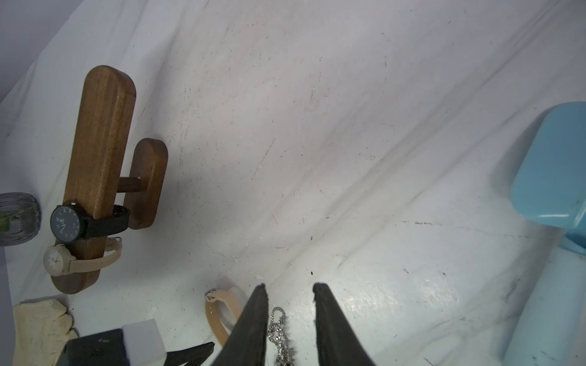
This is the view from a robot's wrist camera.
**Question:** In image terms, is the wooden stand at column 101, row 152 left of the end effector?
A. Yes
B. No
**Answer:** A.

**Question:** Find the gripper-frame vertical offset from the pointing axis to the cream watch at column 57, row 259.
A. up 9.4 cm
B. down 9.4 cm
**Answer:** B.

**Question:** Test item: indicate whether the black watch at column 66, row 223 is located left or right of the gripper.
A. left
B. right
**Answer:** A.

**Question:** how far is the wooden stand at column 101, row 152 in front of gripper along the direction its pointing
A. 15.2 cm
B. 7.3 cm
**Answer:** A.

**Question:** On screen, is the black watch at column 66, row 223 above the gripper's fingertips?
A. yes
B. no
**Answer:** A.

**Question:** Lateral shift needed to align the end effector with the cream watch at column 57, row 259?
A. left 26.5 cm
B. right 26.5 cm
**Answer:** A.

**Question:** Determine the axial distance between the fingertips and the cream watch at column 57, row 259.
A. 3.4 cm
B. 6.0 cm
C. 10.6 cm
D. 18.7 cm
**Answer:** C.

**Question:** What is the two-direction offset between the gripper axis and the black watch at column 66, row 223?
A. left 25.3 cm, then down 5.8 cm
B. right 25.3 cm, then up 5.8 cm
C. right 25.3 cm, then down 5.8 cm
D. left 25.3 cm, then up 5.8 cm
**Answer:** A.

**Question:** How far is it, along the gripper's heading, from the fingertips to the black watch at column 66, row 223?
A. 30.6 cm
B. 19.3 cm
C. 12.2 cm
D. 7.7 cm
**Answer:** C.

